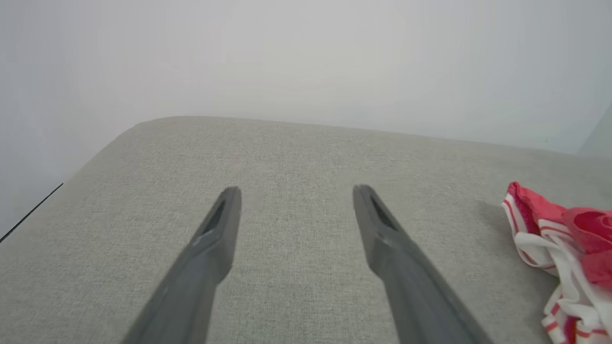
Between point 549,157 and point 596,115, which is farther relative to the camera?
point 596,115

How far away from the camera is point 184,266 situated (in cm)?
6.9

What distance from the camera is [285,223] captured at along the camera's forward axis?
0.270 m

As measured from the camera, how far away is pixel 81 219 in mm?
264

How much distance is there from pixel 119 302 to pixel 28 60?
0.614m

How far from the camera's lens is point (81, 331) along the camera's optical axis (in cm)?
18.4

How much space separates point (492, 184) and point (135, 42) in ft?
2.100

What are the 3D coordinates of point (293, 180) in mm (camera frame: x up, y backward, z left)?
(-9, -325, 16)

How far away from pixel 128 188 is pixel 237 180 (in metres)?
0.120

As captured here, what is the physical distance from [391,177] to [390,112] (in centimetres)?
32.7

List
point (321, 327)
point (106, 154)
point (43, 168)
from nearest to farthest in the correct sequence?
point (321, 327) → point (106, 154) → point (43, 168)

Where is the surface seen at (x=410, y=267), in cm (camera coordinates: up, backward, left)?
(-2.2, -6.8, -2.4)

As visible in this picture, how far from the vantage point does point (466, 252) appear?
260 millimetres

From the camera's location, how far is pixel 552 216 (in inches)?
9.60

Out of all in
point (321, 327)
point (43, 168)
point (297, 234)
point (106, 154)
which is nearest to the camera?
point (321, 327)

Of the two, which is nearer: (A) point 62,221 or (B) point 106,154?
(A) point 62,221

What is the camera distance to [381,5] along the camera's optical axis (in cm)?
49.7

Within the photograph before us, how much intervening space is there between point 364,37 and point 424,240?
419 mm

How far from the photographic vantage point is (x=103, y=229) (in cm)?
25.4

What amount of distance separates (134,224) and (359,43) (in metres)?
0.488

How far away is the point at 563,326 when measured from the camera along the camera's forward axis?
0.661ft

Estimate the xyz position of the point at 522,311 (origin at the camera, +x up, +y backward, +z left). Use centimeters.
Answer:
(-10.8, -22.2, -16.7)

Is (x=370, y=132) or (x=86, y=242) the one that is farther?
(x=370, y=132)
